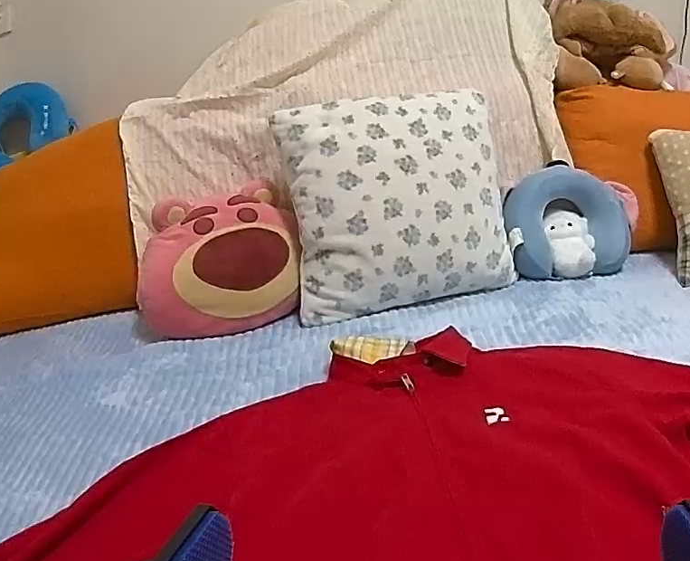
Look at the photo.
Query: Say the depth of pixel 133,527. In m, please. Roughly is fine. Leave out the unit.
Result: 0.51
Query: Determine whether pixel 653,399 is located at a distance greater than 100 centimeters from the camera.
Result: Nope
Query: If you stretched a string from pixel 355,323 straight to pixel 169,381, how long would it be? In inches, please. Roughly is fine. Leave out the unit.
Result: 13
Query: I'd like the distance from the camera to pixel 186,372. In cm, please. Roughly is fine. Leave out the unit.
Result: 86
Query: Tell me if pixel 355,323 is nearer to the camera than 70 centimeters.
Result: Nope
